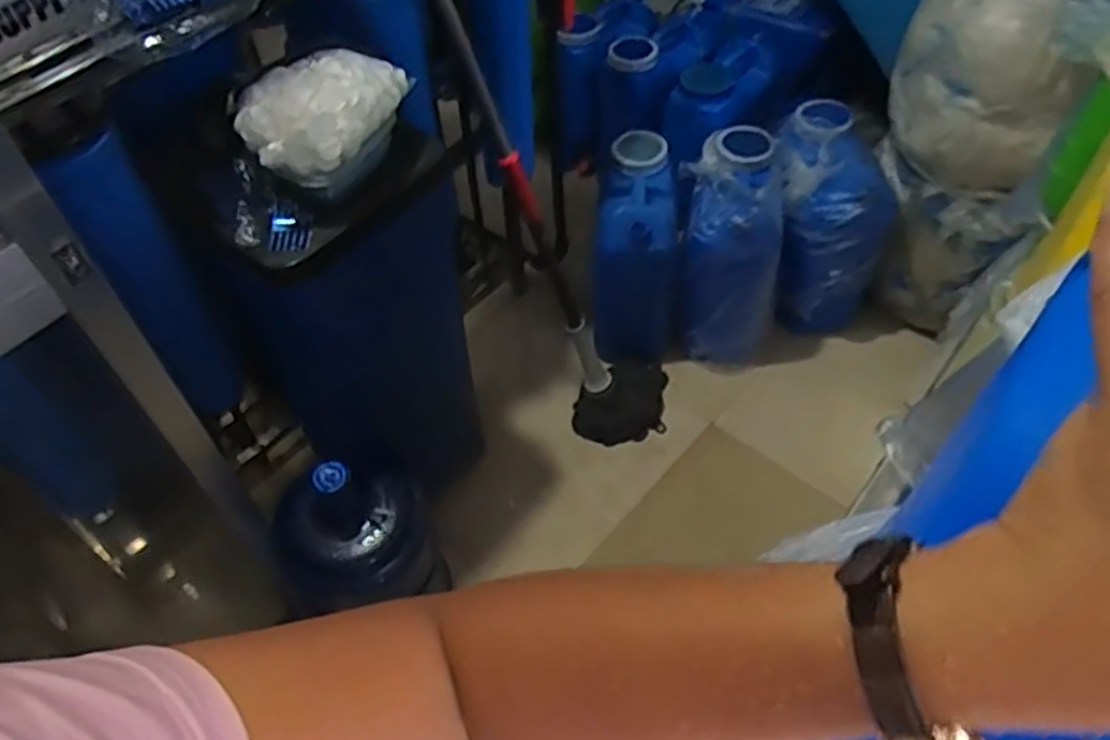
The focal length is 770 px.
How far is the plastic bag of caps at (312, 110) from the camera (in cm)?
99.9
